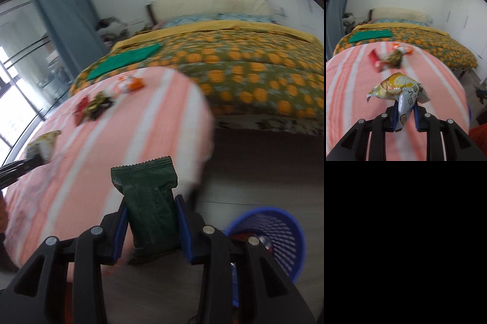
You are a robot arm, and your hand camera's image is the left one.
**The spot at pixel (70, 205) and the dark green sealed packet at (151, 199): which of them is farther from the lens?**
The spot at pixel (70, 205)

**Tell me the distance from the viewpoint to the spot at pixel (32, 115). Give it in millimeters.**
2277 mm

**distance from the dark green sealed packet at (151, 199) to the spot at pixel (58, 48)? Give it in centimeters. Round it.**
206 cm

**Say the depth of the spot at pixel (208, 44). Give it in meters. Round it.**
0.47 m

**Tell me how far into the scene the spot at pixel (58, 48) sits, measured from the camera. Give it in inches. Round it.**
44 in

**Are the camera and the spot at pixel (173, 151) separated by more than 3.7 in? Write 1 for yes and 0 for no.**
1

